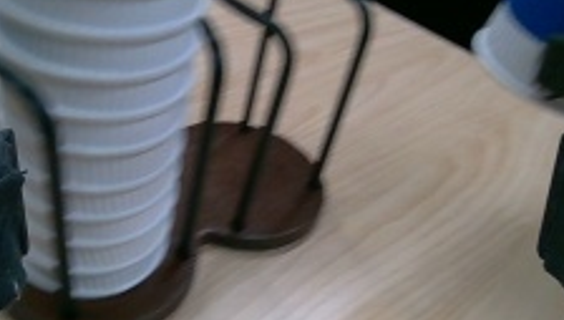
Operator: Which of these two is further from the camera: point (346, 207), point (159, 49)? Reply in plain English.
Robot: Point (346, 207).
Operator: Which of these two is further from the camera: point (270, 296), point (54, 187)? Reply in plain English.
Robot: Point (270, 296).
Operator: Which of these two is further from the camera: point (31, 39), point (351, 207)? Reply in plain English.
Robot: Point (351, 207).
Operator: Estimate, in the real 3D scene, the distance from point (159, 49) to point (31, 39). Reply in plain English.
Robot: Approximately 4.2 cm.
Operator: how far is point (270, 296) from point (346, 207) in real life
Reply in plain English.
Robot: 9.3 cm or so.
